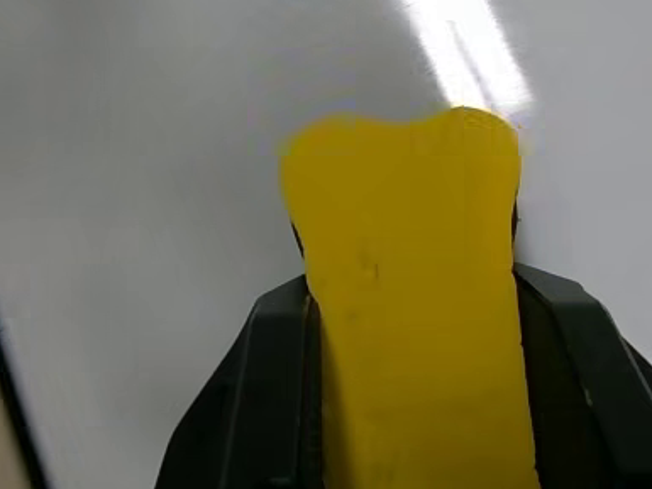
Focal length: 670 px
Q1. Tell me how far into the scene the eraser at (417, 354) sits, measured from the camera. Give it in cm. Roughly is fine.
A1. I'd say 8 centimeters.

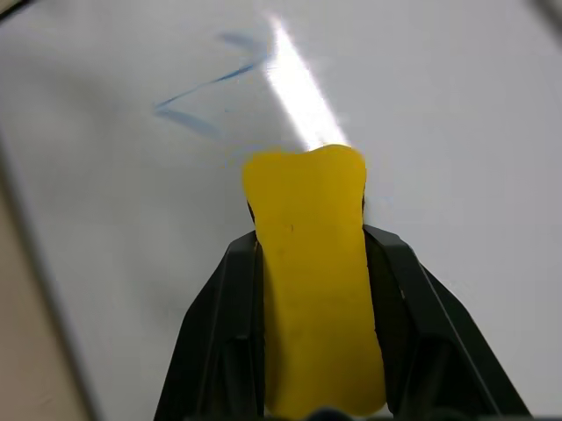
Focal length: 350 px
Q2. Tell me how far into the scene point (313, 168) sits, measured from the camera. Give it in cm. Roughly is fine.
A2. I'd say 9 centimeters.

